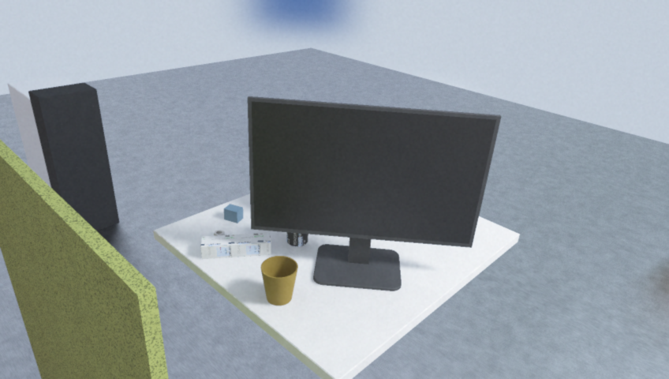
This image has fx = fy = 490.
From where the camera is, is the cup at (x=280, y=286) the more distant one compared to the spot at (x=525, y=266)? (yes/no)
no
How far are the block at (x=233, y=213) and the box at (x=235, y=245) from each other? Use feet.
0.6
What's the range from the camera to the spot at (x=279, y=257)? Use feet.
3.8
What distance is the monitor at (x=367, y=180) from the camera at? Use feet.
3.8
The spot at (x=294, y=225) and the block at (x=233, y=213): which is further from the camera?
block at (x=233, y=213)
How far is the box at (x=235, y=245) beyond the spot at (x=267, y=102) as seen from the camera? Use feet.
0.6
What's the length of the vector from the cup at (x=280, y=286) to the spot at (x=525, y=266)? Use feet.
6.4
please estimate depth for the spot at (x=397, y=235)
Use feet.
4.0
